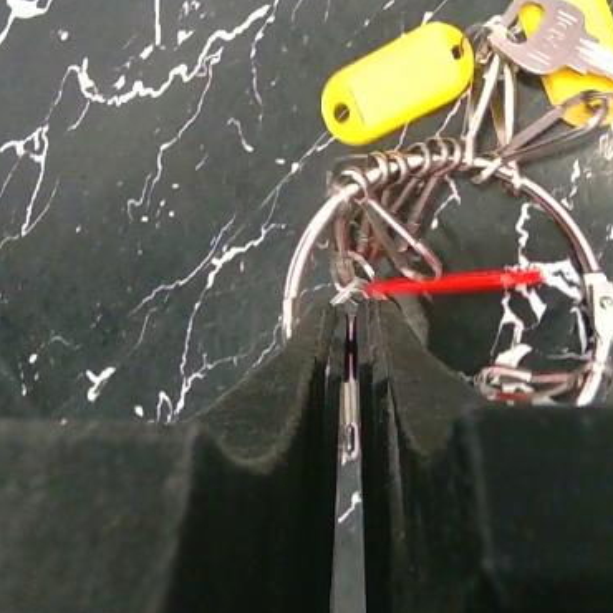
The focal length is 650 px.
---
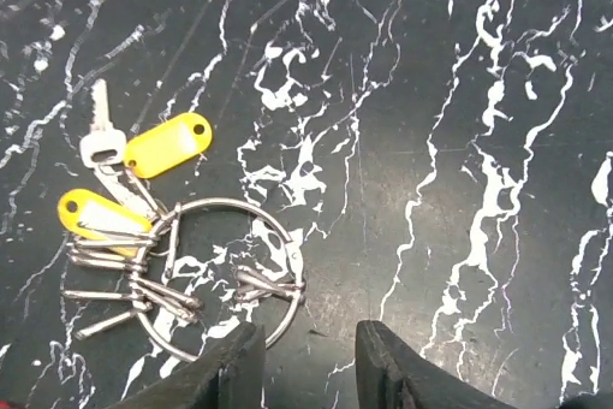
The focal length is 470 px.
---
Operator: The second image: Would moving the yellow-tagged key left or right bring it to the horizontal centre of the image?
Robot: right
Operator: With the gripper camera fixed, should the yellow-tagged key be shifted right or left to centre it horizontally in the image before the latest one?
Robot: left
